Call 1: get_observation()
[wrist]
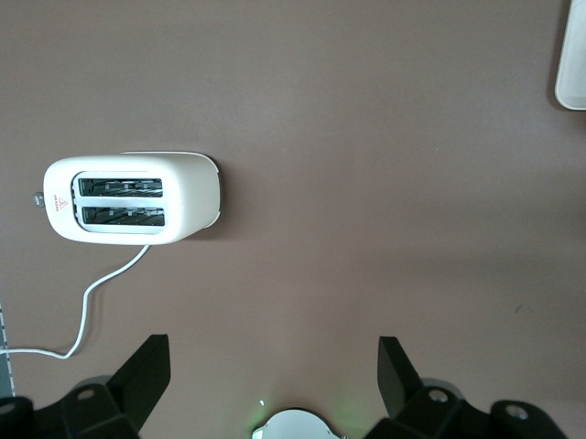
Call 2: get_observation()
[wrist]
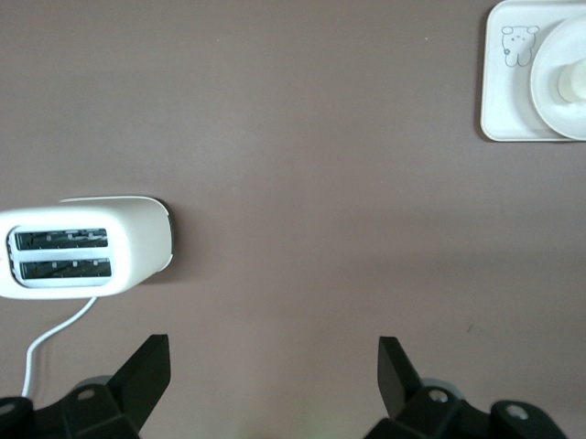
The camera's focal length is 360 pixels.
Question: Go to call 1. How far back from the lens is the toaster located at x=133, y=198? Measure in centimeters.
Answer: Around 51.3 cm.

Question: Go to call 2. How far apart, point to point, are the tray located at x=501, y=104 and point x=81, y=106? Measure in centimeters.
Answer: Around 71.4 cm.

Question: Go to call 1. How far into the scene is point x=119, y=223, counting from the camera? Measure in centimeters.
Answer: Around 53.3 cm.

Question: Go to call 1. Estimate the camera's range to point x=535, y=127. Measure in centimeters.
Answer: Around 56.1 cm.

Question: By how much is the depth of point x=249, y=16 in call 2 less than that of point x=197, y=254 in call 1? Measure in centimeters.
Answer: 9.5 cm.

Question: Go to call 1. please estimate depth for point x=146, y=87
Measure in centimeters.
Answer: Around 62.6 cm.

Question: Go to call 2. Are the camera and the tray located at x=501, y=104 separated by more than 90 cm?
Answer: No.

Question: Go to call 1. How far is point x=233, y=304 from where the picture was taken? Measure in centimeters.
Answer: Around 68.9 cm.

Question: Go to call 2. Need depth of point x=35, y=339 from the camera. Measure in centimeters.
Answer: Around 67.1 cm.

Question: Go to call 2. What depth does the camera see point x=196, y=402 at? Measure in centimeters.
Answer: Around 68.3 cm.

